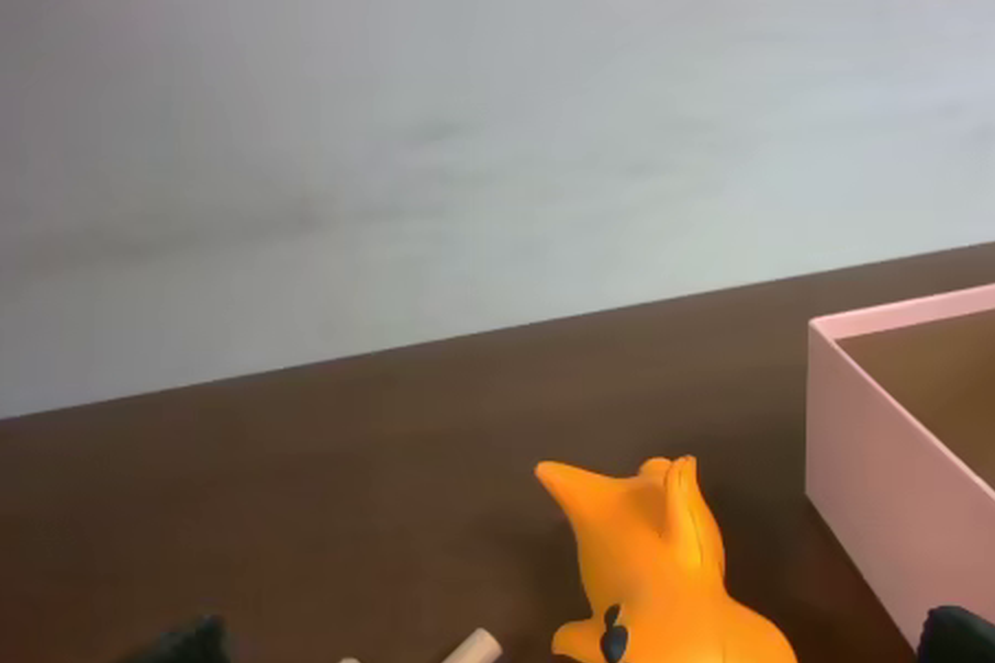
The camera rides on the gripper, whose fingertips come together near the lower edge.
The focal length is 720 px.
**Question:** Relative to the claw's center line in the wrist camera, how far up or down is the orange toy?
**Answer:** 3.9 in down

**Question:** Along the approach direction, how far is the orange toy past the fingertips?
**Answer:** 3.7 in

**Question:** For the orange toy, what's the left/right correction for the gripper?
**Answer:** 1.3 in right

